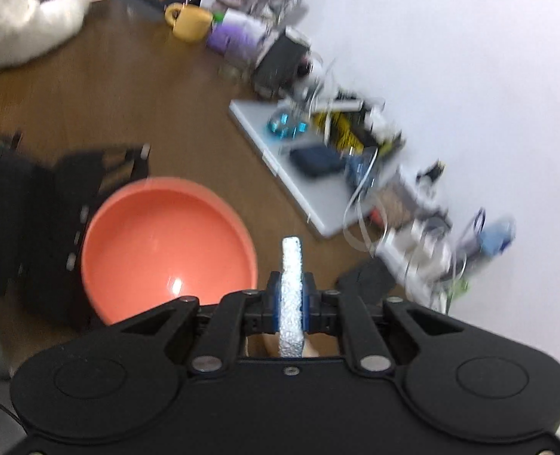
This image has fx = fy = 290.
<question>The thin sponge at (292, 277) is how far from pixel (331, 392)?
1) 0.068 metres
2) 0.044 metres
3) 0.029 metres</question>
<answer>1</answer>
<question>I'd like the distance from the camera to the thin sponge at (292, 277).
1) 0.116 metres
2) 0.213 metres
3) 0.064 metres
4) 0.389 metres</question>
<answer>1</answer>
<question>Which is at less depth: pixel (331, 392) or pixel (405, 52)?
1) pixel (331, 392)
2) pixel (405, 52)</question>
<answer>1</answer>
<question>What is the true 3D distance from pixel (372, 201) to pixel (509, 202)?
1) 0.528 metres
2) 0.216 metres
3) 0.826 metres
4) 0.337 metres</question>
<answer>4</answer>
